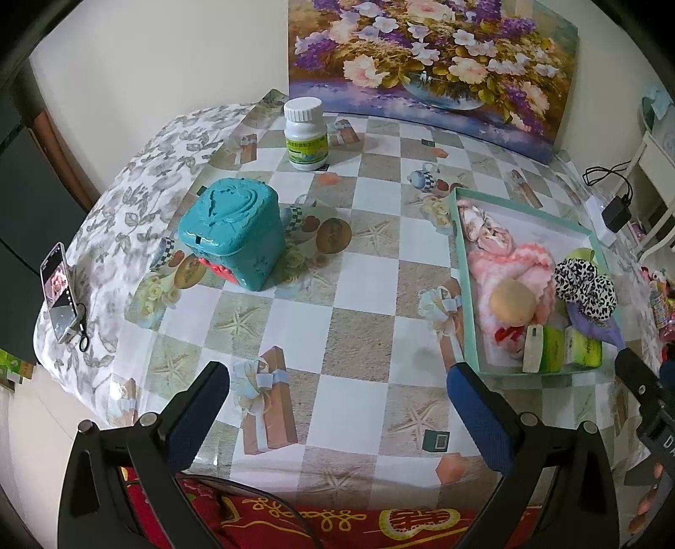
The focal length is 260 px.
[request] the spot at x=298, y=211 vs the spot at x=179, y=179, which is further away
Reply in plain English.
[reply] The spot at x=179, y=179 lies farther out.
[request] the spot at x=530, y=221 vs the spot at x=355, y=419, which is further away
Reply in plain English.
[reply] The spot at x=530, y=221 lies farther out.
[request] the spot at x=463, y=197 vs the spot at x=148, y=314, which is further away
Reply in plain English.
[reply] The spot at x=463, y=197 lies farther out.
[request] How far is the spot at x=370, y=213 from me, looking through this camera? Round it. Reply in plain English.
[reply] Roughly 31 cm.
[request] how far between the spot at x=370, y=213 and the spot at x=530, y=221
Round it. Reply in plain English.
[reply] I get 25 cm.
